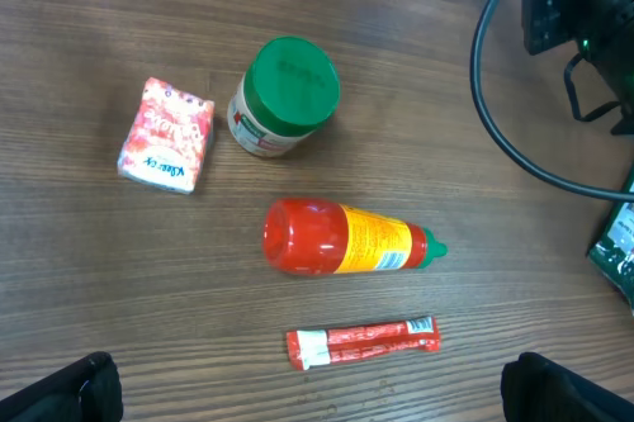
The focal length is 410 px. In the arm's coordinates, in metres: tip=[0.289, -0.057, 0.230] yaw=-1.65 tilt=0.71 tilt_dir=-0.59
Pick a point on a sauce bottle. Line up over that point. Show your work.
Sauce bottle: pixel (326, 238)
Going straight down, the gripper lands at: (193, 313)
Error right in the picture ≈ 0.087 m
Error up in the picture ≈ 0.057 m
Picture right, in the arm's axes = (cos(yaw), sin(yaw)) = (cos(-1.65), sin(-1.65)) = (-0.079, -0.997)
Picture up, in the arm's axes = (-sin(yaw), cos(yaw)) = (0.997, -0.079)
Move = error right × picture right + error up × picture up = 0.087 × (-0.079, -0.997) + 0.057 × (0.997, -0.079) = (0.050, -0.091) m
New position = tip + move = (0.289, -0.057) + (0.050, -0.091) = (0.339, -0.148) m
Distance to move = √(0.050² + (-0.091)²) = 0.104 m
Lined up to begin with (within 0.02 m)? 0.104 ≥ 0.02, so no
